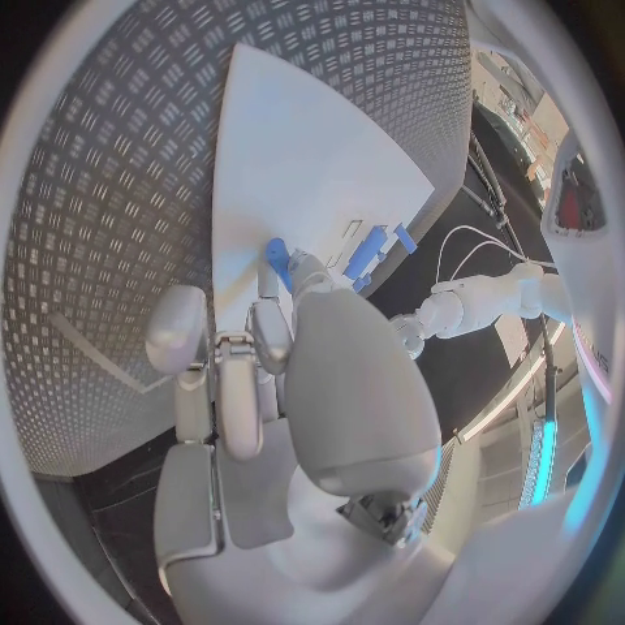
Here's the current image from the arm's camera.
Input: Guess how far pixel (x=317, y=171) is from the lens. (in metres)
Output: About 0.096 m from the camera.
Input: Estimate depth: pixel (x=335, y=197). (in metres)
Output: Depth: 0.125 m.
Input: What distance separates pixel (x=317, y=171) from pixel (x=254, y=147), in metres?
Output: 0.045 m or so.
Input: How far is pixel (x=159, y=241) to pixel (x=211, y=255), in metres?
Output: It comes to 0.036 m.
Input: For this image, determine the depth of pixel (x=211, y=255). (in metres)
Output: About 0.103 m from the camera.
